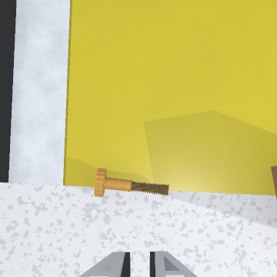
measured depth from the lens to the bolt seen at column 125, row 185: 10 inches
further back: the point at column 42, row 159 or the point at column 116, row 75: The point at column 42, row 159
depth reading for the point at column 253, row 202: 10 inches
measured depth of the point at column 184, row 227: 10 inches
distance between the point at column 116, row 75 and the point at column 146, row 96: 1 inch
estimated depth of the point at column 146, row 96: 10 inches
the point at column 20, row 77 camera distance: 42 inches
